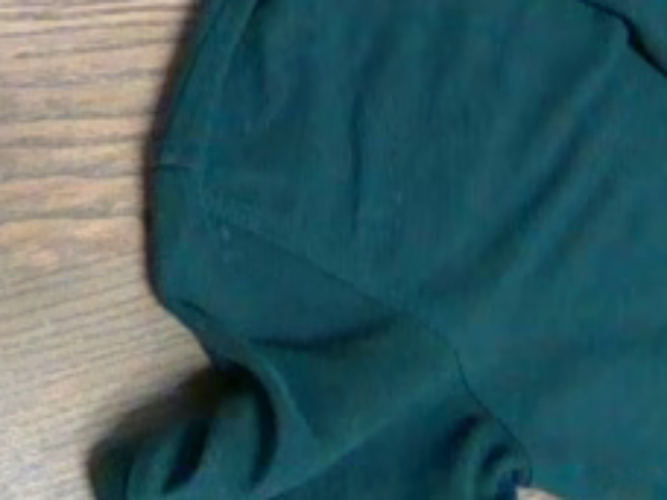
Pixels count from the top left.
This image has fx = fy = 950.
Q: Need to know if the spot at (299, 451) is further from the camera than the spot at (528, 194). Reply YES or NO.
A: NO.
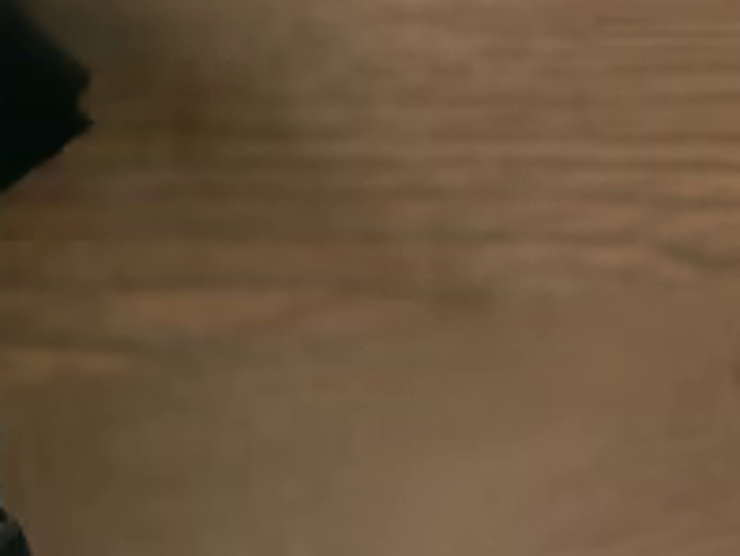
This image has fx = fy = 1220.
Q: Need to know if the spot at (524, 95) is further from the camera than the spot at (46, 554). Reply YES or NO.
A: YES.
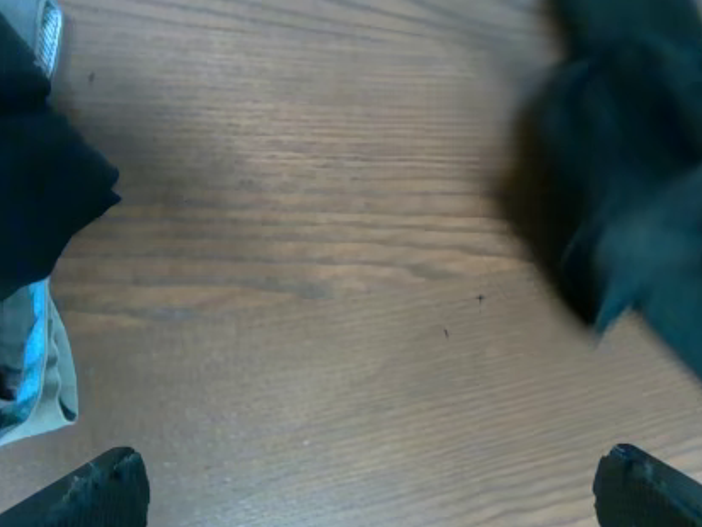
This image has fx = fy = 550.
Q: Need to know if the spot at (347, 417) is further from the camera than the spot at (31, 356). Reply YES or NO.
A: YES.
